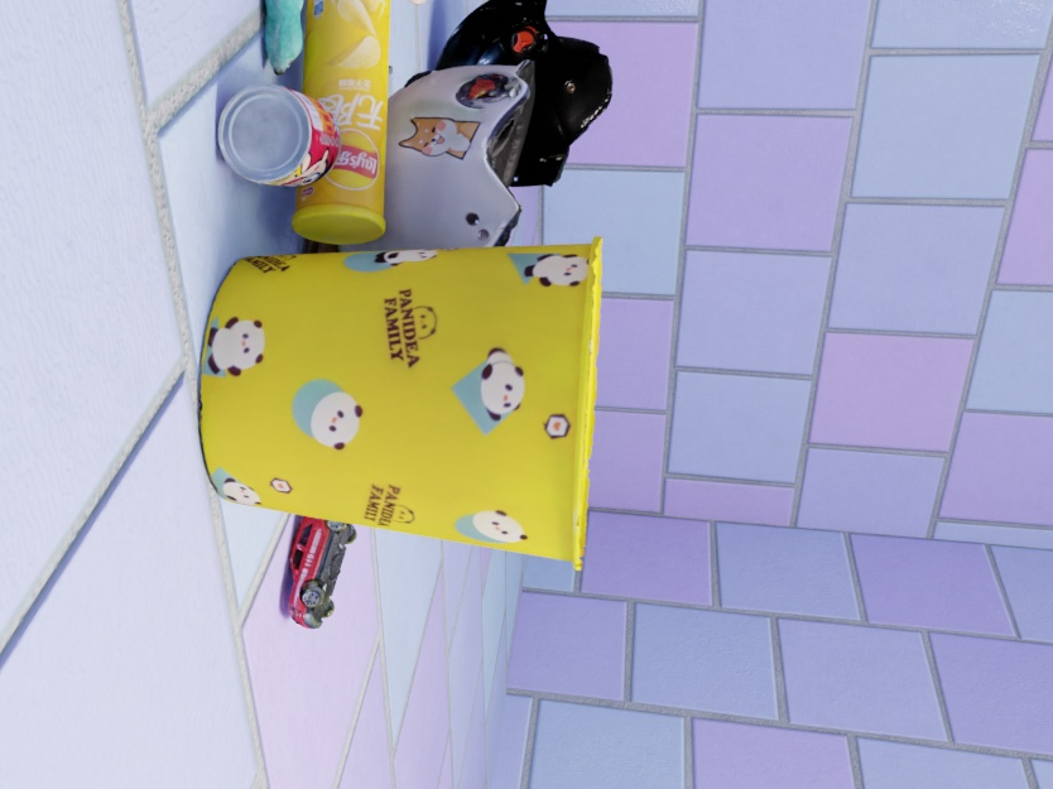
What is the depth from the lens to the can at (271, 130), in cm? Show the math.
Opposite edges: (217, 135), (340, 135)
Real size across the line of sight ≈ 8.6 cm
Size in the image = 340 - 217 = 123 px
Focal length ≈ 1160 px
Depth = focal length × real size / size in the image = 1160 × 8.6 / 123 = 81.1 cm
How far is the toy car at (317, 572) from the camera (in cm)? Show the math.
Opposite edges: (330, 521), (298, 624)
Real size across the line of sight ≈ 9.4 cm
Size in the image = √((330 - 298)² + (624 - 521)²) = 108 px
Depth = focal length × real size / size in the image = 1160 × 9.4 / 108 = 101.0 cm
